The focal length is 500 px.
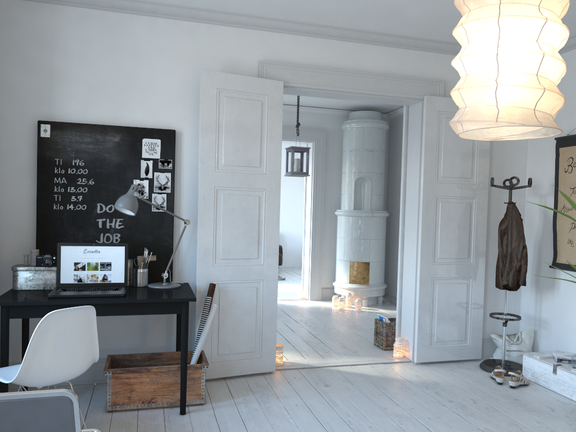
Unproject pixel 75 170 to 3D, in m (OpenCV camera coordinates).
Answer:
(-1.53, -0.40, 3.59)

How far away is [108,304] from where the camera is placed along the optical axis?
3.05m

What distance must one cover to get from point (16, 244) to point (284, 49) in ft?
8.24

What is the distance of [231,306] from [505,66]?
9.35 feet

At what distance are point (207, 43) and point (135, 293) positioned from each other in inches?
78.1

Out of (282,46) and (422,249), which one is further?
(422,249)

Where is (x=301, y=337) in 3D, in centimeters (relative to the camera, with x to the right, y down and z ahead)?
(14, 117, 519)

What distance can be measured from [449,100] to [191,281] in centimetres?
269

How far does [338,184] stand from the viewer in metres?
7.43

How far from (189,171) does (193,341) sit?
4.37 feet

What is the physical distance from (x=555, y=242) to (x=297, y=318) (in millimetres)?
2991

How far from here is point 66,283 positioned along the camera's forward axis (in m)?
3.29

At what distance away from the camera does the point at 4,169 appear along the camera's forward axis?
3.51 m

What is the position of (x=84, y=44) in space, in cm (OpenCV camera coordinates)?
(-148, -132, 362)

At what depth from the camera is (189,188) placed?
3.87 meters

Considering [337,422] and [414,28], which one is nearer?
[337,422]

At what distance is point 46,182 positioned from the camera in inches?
139

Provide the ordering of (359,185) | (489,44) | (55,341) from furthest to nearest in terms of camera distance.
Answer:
(359,185)
(55,341)
(489,44)

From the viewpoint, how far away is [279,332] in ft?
17.8

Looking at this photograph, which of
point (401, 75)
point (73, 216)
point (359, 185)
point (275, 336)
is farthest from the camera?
point (359, 185)

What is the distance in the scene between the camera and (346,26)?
403cm

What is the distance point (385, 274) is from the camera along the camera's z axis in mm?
7638

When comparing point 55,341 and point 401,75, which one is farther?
point 401,75
